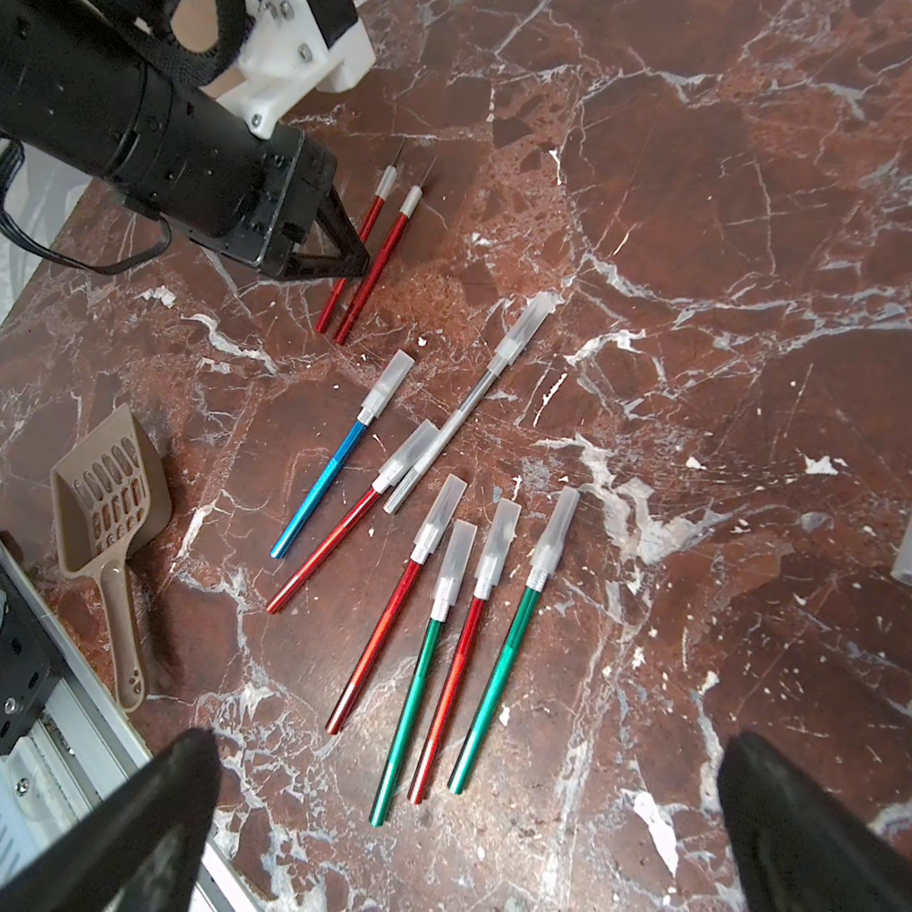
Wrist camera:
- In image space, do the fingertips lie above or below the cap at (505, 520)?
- Below
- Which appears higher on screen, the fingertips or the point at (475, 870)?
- The fingertips
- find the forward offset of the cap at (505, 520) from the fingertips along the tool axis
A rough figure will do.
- 16cm
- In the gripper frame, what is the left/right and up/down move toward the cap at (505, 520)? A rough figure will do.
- Right 2cm, then down 5cm
